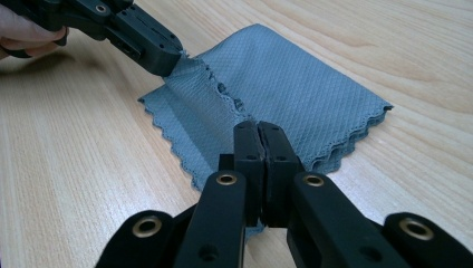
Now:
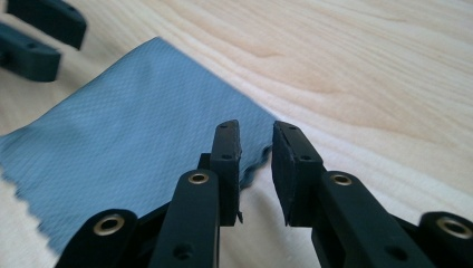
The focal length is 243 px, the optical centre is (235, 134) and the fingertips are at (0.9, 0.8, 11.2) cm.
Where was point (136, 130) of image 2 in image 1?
[242, 96]
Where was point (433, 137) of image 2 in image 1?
out of view
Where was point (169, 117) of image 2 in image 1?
[271, 88]
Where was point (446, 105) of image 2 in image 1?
out of view
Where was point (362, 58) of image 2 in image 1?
[463, 51]
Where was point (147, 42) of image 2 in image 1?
[250, 27]
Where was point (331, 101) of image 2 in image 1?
[431, 88]
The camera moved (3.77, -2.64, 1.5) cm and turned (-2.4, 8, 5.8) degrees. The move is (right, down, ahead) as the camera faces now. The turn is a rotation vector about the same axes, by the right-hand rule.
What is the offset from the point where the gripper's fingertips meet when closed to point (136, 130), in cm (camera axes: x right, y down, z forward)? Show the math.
Match in image 1: (242, 96)
Lens distortion: small
Corrected for the turn = (242, 96) rotated by (2.4, -8, -5.8) degrees = (203, 86)
Parallax in x = 203 - 136 = 67 px
Pixels from centre = 203 - 235 = -32 px
Depth = (focal length * move right - pixels from centre * move ahead) / parallax = (243 * 3.77 - (-32) * 1.5) / 67 = (916.11 - (-48)) / 67 = 964.11 / 67 = 14.4 cm
Right of the camera = (x - centre x) * depth / focal length = (136 - 235) * 14.4 / 243 = -5.9 cm
Down from the camera = (y - centre y) * depth / focal length = (130 - 134) * 14.4 / 243 = -0.2 cm
Offset = (right, down, depth) - fingertips = (-5.9, -0.2, 14.4) - (0.9, 0.8, 11.2) = (-6.8, -1.0, 3.2) cm
Would the fingertips close on that exact spot? no
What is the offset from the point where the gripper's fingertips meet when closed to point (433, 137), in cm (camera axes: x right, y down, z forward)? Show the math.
Match in image 1: out of view, so can't triangulate
Depth by eye ≈ 13.7 cm
Right of the camera = (x - centre x) * depth / focal length = (433 - 235) * 13.7 / 243 = 11.2 cm
Down from the camera = (y - centre y) * depth / focal length = (137 - 134) * 13.7 / 243 = 0.2 cm
Offset = (right, down, depth) - fingertips = (11.2, 0.2, 13.7) - (0.9, 0.8, 11.2) = (10.3, -0.6, 2.5) cm
Would the fingertips close on that exact spot? no
